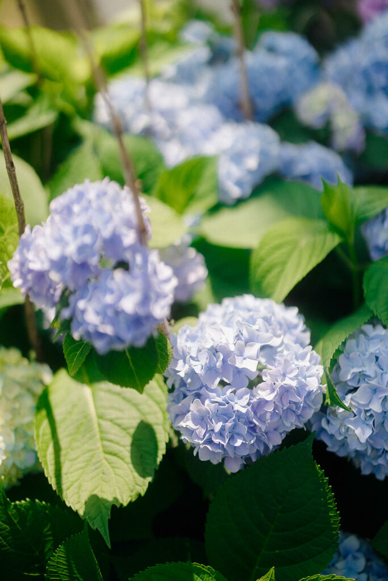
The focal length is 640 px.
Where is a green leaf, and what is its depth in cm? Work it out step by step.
Location: (100, 442)
Edge pixels: (91, 526), (107, 382)
Span in pixels = sqrt((107 - 91)^2 + (526 - 382)^2) = 145 px
True span: about 14.0 cm
Depth = focal length * true span / span in pixels = 640 * 14.0 / 145 = 61.8 cm
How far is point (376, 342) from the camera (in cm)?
62.6
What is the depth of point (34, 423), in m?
0.650
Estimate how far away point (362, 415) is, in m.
0.599
